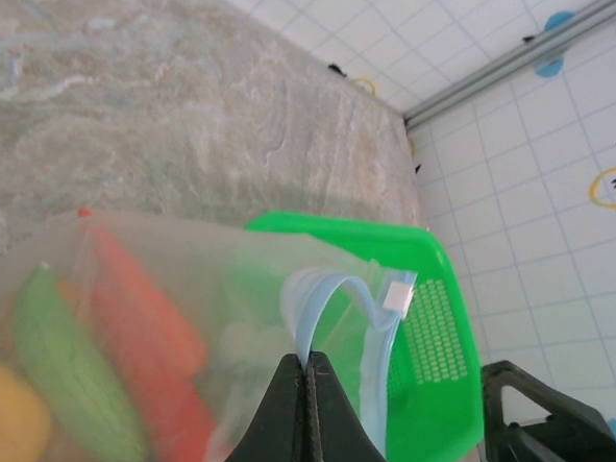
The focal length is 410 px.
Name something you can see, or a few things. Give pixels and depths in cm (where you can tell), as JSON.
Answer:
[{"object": "green cucumber", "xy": [66, 369], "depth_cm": 23.4}, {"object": "carrot", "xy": [145, 338]}, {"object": "zipper", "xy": [315, 302]}]

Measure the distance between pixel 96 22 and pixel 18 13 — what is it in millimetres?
70

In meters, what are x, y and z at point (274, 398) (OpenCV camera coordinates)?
(-0.006, 0.029, 0.071)

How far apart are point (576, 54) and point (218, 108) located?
25.44 inches

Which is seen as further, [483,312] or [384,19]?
[483,312]

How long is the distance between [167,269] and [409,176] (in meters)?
0.606

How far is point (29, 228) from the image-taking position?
11.87 inches

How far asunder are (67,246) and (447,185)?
0.739 meters

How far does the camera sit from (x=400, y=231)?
1.665 ft

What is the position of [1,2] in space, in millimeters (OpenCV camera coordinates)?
(-262, -195, 342)

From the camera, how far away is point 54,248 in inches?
11.37

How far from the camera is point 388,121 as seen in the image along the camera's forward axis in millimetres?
809

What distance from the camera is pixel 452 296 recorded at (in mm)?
561

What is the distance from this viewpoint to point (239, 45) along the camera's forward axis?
1.818 feet

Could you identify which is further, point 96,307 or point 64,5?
point 64,5

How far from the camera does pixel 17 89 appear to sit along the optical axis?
328mm

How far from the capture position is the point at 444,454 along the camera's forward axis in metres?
0.449

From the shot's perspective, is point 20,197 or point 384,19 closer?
point 20,197
